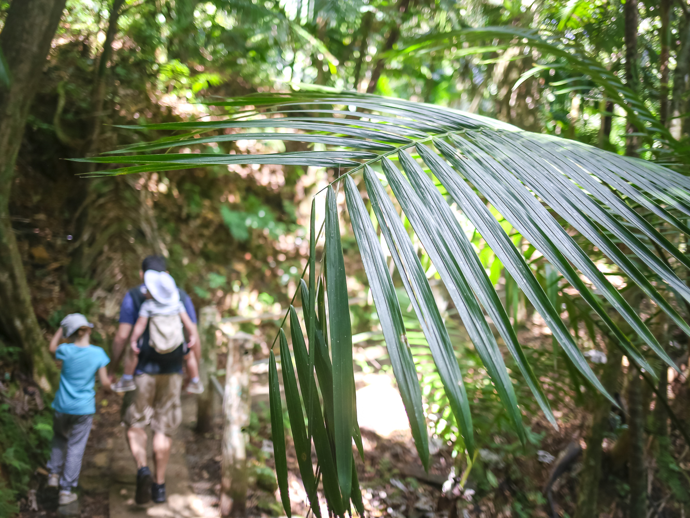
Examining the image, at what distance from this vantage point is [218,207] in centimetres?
607

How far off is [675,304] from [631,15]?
1.49 metres

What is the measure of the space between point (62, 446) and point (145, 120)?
3.62 meters

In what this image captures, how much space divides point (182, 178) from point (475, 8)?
4.18m

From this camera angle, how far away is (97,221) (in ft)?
15.3

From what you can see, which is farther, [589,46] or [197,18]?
[197,18]

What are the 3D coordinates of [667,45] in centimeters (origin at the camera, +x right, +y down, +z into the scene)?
(162, -107, 207)

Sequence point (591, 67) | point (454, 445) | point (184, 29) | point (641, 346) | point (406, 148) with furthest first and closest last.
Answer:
point (184, 29) > point (454, 445) > point (641, 346) > point (591, 67) > point (406, 148)

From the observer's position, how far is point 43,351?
11.5 feet

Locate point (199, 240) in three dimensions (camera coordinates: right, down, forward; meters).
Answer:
(-2.01, -0.26, 5.83)

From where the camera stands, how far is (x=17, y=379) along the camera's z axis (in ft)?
10.9

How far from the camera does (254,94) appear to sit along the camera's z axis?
121 cm

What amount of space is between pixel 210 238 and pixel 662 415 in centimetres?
538

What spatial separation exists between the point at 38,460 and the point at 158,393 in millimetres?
983

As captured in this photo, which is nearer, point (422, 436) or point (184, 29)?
point (422, 436)

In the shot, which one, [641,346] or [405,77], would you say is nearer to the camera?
[641,346]

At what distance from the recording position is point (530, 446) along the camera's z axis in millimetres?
3318

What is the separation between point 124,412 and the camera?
9.87 feet

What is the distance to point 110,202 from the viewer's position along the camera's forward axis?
4703 millimetres

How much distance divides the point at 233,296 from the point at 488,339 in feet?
18.6

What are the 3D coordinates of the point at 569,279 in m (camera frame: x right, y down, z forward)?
(0.35, 0.03, 0.65)

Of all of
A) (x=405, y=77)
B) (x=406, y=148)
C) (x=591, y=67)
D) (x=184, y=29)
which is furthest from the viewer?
(x=405, y=77)

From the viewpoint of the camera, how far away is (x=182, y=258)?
552 cm
